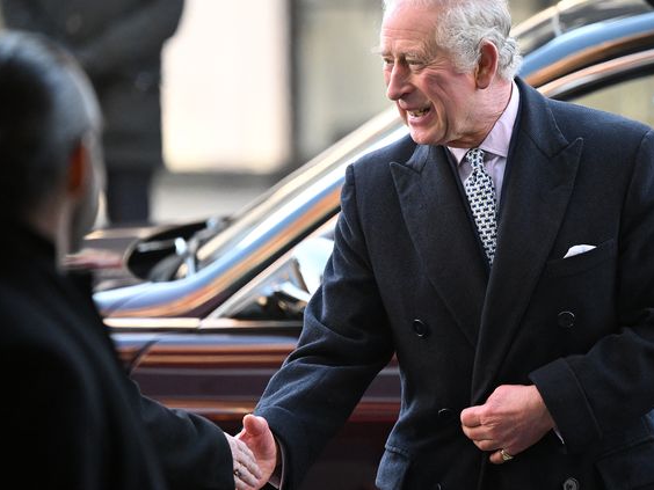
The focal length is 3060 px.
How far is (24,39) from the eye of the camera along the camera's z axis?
367 centimetres

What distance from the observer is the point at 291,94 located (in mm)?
23806

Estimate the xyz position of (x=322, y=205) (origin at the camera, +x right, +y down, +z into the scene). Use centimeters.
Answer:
(-1, -9, 706)

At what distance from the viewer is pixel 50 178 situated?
140 inches

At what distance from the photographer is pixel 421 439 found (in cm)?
561

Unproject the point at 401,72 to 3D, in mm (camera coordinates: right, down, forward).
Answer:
(136, -315, 5569)

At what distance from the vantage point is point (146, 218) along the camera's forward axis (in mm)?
16156

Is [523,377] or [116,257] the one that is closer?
[523,377]

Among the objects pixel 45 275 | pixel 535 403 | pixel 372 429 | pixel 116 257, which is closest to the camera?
pixel 45 275

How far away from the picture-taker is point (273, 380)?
5.98m

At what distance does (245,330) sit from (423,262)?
5.02ft

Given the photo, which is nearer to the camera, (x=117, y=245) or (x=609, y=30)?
(x=609, y=30)

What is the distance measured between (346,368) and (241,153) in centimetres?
1790

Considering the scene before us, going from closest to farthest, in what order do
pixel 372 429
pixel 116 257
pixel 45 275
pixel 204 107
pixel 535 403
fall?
pixel 45 275
pixel 535 403
pixel 372 429
pixel 116 257
pixel 204 107

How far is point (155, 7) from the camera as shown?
15408 mm

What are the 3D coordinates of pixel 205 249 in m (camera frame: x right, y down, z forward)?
(-0.31, 0.01, 7.87)

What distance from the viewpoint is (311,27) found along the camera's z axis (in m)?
23.7

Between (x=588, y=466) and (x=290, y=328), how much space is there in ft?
5.60

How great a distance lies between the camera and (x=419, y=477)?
560 centimetres

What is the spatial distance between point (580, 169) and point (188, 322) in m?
1.85

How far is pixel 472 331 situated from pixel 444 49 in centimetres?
51

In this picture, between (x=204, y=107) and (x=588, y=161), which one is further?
(x=204, y=107)

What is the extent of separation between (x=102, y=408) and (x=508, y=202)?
82.7 inches
